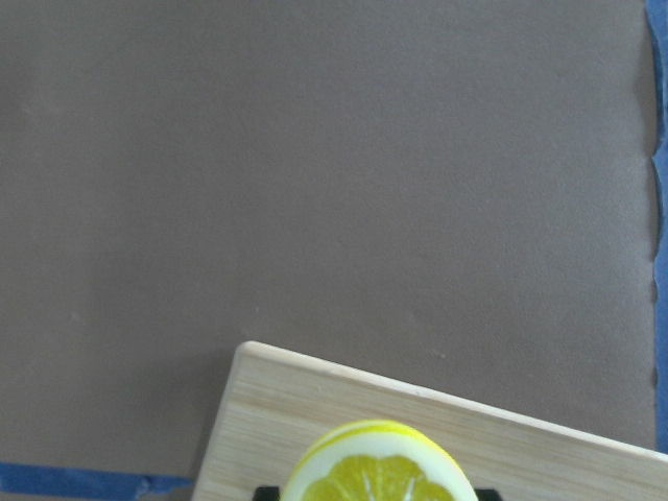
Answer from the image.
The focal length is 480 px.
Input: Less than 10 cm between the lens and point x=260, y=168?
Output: No.
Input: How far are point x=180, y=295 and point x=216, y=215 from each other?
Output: ~3.4 cm.
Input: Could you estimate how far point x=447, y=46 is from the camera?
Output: ~20.7 cm.
